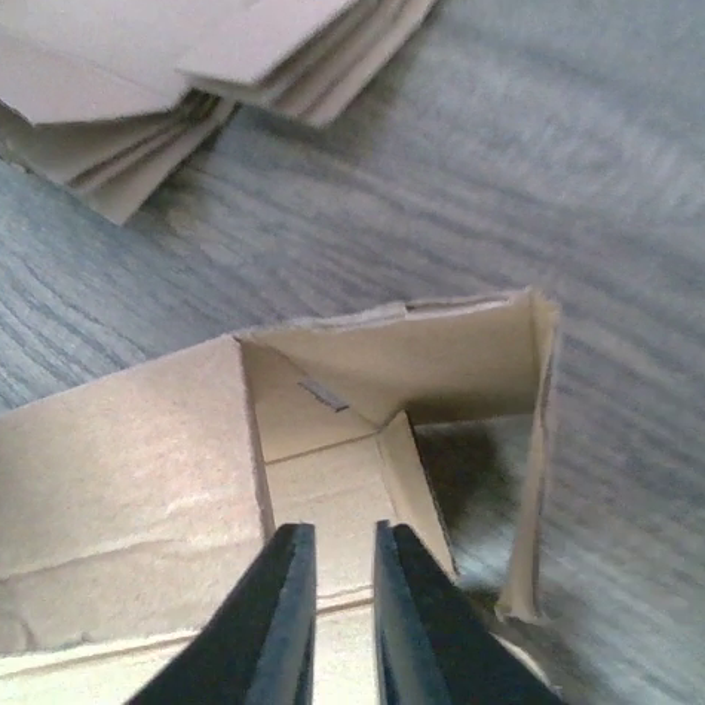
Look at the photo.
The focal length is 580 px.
Operator: Distance from the jaw tips to the small cube-like carton at (x=58, y=542) along the approach axis?
Robot: 1.3 cm.
Operator: Does the small cube-like carton at (x=58, y=542) appear on the right-hand side relative to the gripper?
Robot: Nope.
